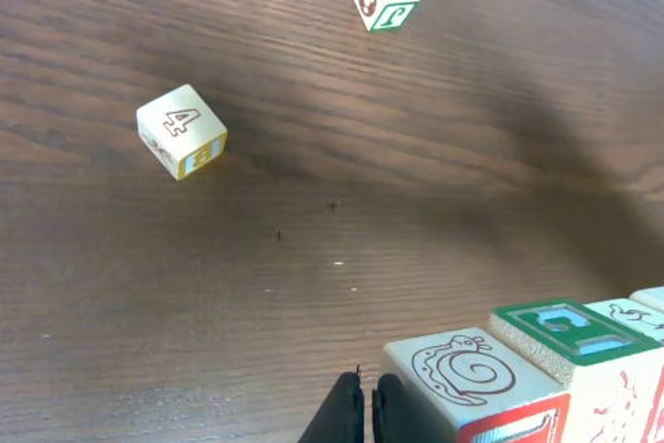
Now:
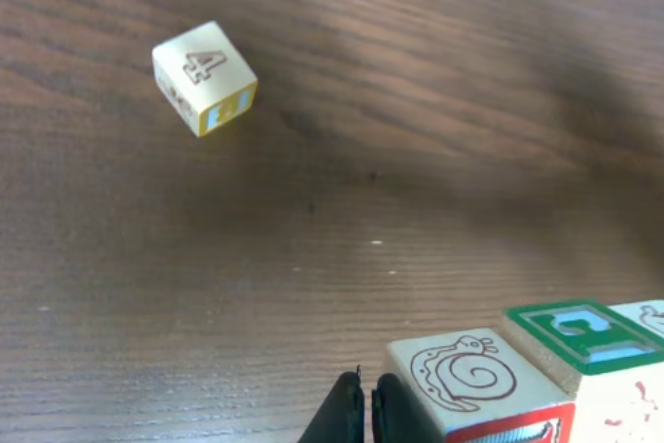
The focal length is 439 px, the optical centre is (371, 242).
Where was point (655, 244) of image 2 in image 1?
[590, 252]
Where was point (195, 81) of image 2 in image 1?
[174, 134]
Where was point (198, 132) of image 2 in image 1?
[177, 176]
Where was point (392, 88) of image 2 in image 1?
[346, 129]
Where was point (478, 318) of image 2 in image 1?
[435, 325]
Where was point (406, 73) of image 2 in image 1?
[358, 115]
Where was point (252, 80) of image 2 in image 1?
[223, 131]
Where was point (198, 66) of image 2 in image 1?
[176, 122]
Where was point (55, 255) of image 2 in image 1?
[55, 288]
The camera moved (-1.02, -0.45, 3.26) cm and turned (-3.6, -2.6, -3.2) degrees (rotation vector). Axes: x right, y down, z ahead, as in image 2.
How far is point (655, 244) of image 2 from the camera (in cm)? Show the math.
Same point in image 1: (590, 252)
Lens distortion: small
With the camera's turn undone = (590, 252) rotated by (3.6, 2.6, 3.2) degrees = (615, 237)
Disparity in x = 615 - 655 = -40 px
Pixels from centre = 615 - 371 = 244 px
Depth = (focal length * move right - pixels from centre * move ahead) / disparity = (439 * (-1.02) - 244 * 3.26) / (-40) = (-447.78 - 795.44) / (-40) = -1243.22 / (-40) = 31.1 cm
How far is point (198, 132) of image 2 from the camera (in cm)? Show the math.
Same point in image 1: (177, 176)
Lens distortion: small
With the camera's turn undone = (177, 176) rotated by (3.6, 2.6, 3.2) degrees = (203, 139)
Disparity in y = 139 - 132 = 7 px, too small to triangulate
Depth by eye ≈ 19.5 cm
